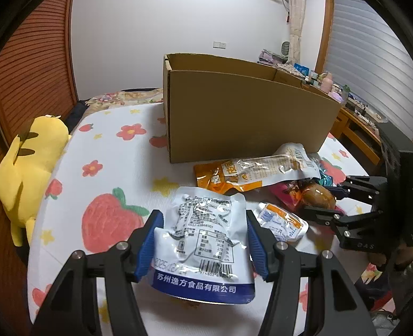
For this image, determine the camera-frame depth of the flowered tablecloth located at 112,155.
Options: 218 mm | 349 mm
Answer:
218 mm
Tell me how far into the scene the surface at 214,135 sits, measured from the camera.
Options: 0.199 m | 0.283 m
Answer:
0.199 m
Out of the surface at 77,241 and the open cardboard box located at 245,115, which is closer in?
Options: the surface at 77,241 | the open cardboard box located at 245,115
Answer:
the surface at 77,241
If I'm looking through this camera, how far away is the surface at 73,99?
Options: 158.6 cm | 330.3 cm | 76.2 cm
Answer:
76.2 cm
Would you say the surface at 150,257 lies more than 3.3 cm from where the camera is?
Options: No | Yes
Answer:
Yes
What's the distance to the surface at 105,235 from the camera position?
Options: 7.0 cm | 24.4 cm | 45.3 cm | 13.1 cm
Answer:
13.1 cm
